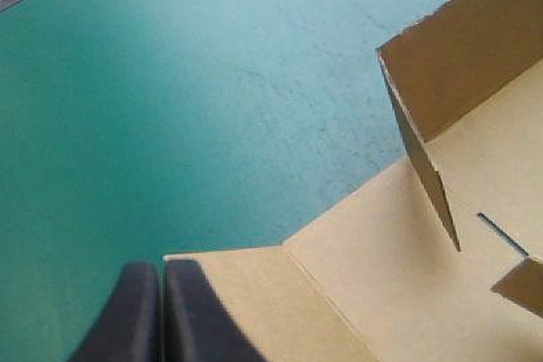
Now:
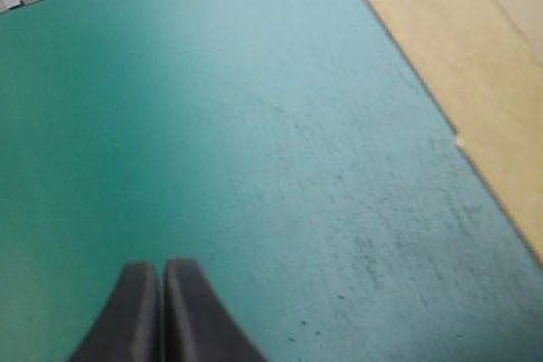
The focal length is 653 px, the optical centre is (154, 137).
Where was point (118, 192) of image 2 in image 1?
[110, 183]
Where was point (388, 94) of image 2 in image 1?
[360, 39]
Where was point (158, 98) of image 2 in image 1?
[135, 84]
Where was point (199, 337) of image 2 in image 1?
on the gripper
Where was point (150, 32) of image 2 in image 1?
[118, 20]
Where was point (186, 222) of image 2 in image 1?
[179, 200]
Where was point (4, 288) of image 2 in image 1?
[13, 296]
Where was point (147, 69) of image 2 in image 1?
[120, 57]
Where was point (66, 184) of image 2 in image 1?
[58, 184]
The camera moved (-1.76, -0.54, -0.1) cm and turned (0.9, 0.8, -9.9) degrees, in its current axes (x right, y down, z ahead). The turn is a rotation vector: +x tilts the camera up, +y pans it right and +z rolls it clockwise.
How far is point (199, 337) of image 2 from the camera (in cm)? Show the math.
Match in image 1: it moves with the camera, so can't triangulate
Depth by eye ≈ 8.8 cm
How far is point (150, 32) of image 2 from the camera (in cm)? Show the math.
Match in image 1: (118, 20)
Lens distortion: small
Corrected for the turn = (118, 20) rotated by (-0.9, -0.8, 9.9) degrees = (129, 25)
Parallax in x = 129 - 150 = -21 px
Pixels from centre = 129 - 154 = -25 px
Depth = (focal length × move right - pixels from centre × move ahead) / parallax = (653 × (-1.76) - (-25) × (-0.1)) / (-21) = (-1149.28 - 2.5) / (-21) = -1151.78 / (-21) = 54.8 cm
